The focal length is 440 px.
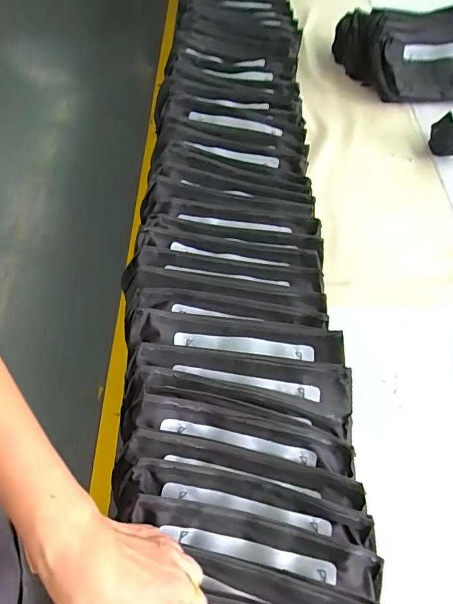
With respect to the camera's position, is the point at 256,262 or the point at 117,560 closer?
the point at 117,560

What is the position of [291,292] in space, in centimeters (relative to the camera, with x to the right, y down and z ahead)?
(7.8, -1.1, 56.8)

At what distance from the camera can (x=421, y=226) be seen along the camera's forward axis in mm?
708

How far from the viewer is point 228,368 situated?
0.496m

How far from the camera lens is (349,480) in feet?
1.480

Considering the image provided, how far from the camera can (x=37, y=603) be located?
0.350 m

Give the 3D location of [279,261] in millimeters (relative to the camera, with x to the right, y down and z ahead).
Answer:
(66, -53, 595)

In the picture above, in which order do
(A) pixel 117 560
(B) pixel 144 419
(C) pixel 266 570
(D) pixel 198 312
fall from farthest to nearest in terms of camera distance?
(D) pixel 198 312 > (B) pixel 144 419 > (C) pixel 266 570 > (A) pixel 117 560

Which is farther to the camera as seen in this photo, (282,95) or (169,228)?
(282,95)

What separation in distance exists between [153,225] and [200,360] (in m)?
0.222

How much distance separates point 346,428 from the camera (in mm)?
477

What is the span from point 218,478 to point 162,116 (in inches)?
22.60

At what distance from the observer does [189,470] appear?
0.424m

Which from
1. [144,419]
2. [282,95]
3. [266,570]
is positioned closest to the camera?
[266,570]

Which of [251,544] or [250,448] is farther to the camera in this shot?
[250,448]

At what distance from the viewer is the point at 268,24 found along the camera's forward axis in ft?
3.177

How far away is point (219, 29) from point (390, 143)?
417 mm

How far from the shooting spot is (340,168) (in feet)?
2.495

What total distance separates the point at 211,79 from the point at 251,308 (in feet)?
1.629

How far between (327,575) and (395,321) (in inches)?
12.45

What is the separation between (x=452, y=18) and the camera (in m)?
0.916

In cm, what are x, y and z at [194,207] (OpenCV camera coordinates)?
(-4.9, -13.7, 64.8)

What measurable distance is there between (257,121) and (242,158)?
7.8 centimetres
